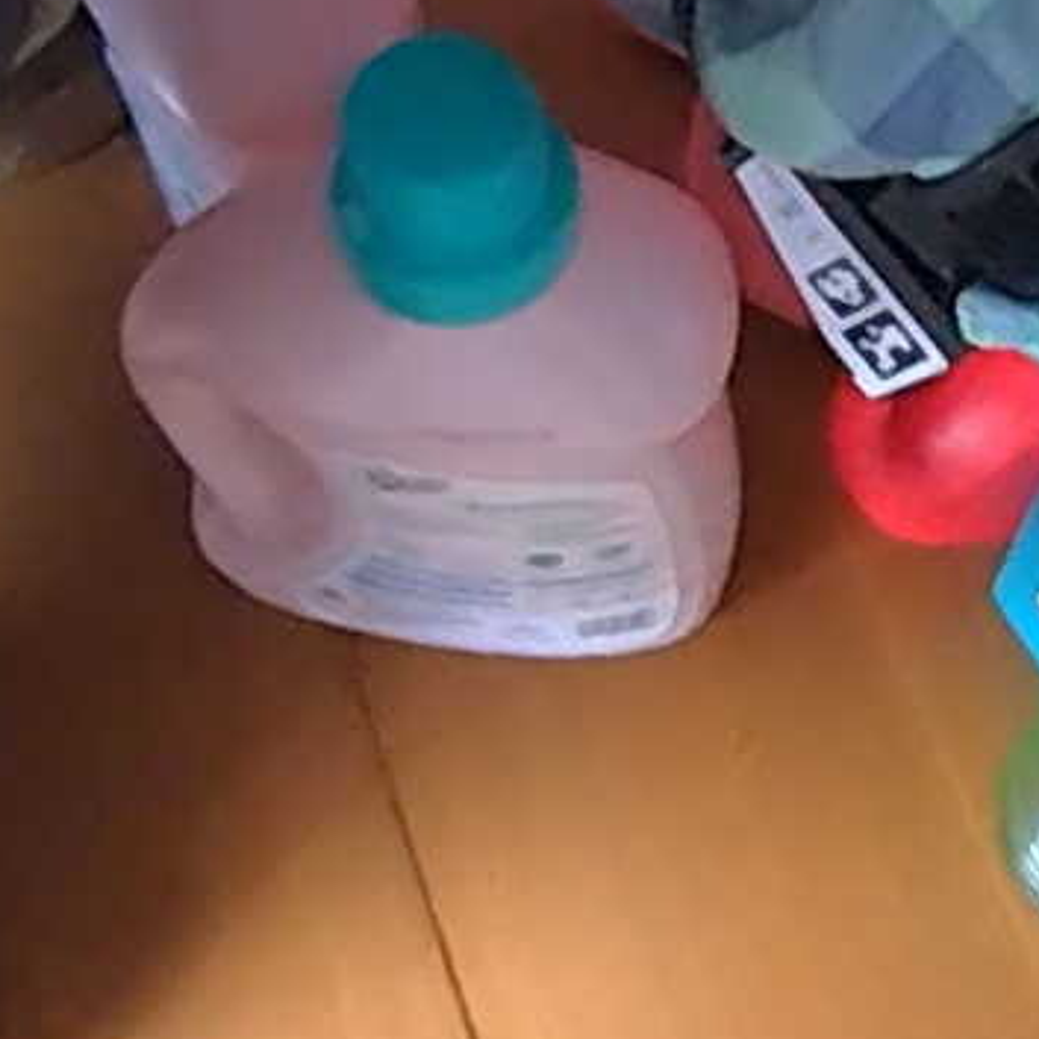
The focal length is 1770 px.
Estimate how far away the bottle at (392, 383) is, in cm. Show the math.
Edge pixels: (430, 32), (430, 648)
Physical size ≈ 18.1 cm
Size in the image = 648 − 32 = 616 px
Depth = focal length × physical size / size in the image = 1770 × 18.1 / 616 = 52.0 cm
